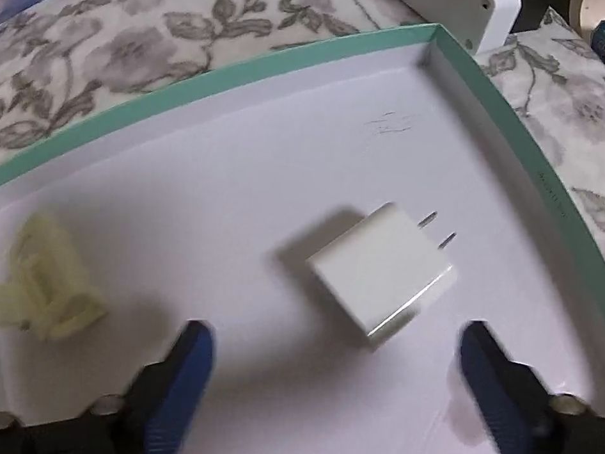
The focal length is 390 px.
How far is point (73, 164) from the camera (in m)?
0.182
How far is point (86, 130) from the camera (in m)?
0.169
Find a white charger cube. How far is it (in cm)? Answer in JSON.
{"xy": [383, 269], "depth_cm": 13.9}
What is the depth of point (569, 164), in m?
0.198
